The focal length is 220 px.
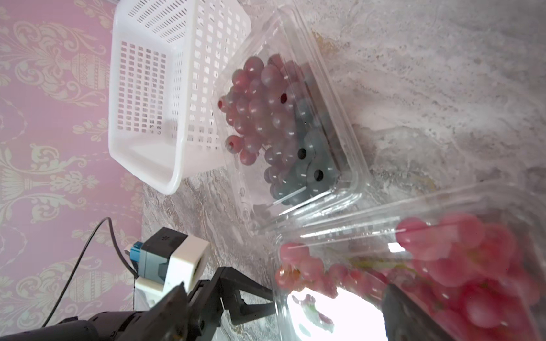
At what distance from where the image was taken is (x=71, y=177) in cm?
59.0

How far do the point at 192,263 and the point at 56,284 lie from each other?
2.268 ft

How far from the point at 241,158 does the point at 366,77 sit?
5.41 inches

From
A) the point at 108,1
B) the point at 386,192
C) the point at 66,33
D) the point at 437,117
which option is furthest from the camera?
the point at 108,1

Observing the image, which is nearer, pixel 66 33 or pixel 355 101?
pixel 355 101

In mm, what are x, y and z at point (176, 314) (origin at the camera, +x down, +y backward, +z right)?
(56, -92, -40)

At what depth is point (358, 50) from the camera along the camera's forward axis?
206mm

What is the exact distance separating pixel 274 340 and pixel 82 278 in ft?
2.115

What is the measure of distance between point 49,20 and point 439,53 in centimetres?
79.0

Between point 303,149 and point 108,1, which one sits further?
point 108,1

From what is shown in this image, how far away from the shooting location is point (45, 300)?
22.75 inches

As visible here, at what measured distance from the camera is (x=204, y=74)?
9.71 inches

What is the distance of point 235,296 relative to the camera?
25.6 centimetres

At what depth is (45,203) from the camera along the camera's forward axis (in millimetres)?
561

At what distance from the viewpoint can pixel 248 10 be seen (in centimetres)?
32.0

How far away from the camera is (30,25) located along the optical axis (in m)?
0.517

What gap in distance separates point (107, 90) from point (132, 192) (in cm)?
28.1

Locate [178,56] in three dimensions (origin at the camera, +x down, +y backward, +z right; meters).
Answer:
(-0.222, -0.466, -0.196)

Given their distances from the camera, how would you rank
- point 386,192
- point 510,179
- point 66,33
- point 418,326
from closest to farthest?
point 418,326 → point 510,179 → point 386,192 → point 66,33

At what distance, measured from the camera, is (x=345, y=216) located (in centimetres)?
21.3

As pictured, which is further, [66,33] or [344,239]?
[66,33]

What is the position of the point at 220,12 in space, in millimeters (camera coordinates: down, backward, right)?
(-170, -256, -60)

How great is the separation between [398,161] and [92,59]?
762 millimetres
